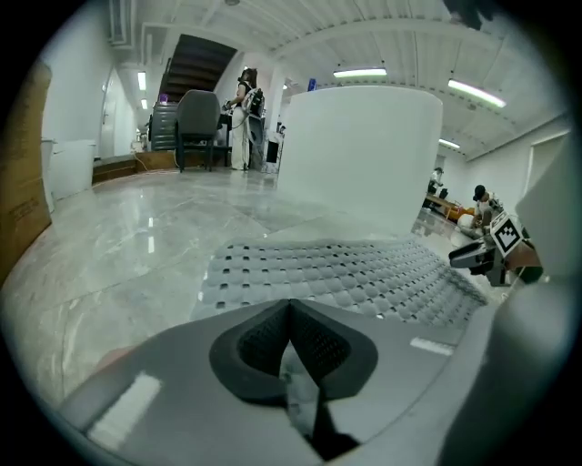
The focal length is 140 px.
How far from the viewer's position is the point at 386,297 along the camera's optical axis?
0.185 meters

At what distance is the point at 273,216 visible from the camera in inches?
16.32

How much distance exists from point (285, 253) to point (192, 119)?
1.579 metres

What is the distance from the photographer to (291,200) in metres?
0.619

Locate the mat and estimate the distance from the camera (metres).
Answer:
(346, 272), 0.228 metres

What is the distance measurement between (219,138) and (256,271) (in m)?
3.152

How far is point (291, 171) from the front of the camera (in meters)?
0.733

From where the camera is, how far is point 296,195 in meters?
0.742

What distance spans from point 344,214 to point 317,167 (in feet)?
0.872

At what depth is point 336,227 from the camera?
41.6cm

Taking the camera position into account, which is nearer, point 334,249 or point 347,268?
point 347,268

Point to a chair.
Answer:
(200, 113)

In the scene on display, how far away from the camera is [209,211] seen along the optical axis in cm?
37.2

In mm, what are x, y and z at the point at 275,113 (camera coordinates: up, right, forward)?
(2725, -346, 2548)

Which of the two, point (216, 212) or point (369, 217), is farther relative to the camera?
point (369, 217)

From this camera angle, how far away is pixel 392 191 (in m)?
0.443

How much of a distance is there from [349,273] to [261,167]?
280.9 cm

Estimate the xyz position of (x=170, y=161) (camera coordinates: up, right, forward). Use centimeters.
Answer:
(114.2, -193.9, 163.7)

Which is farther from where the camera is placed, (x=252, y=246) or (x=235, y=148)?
(x=235, y=148)

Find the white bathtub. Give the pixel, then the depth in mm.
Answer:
(364,154), 470 mm
